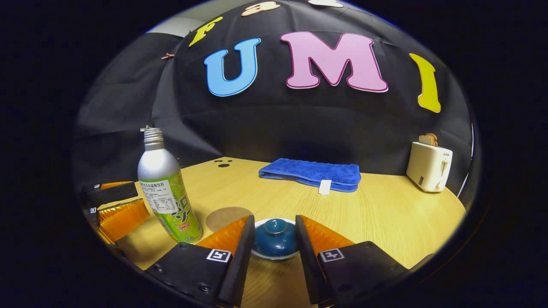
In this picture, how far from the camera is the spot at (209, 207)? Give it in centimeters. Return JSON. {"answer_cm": 28}
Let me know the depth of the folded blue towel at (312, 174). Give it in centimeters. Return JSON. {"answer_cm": 44}
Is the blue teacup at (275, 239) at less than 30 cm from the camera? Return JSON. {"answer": true}
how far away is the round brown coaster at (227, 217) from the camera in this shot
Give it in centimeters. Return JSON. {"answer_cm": 23}
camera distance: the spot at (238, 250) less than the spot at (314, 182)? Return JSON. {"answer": true}
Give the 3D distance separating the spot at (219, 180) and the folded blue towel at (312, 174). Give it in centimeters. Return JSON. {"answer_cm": 33}
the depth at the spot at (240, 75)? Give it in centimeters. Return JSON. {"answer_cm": 50}
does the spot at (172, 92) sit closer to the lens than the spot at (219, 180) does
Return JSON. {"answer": false}
